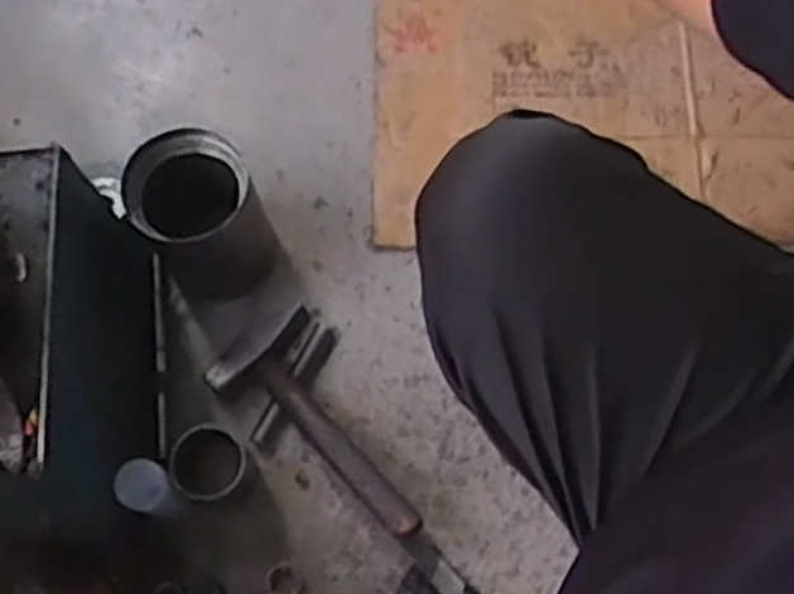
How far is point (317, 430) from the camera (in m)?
0.930
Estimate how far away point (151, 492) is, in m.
0.874
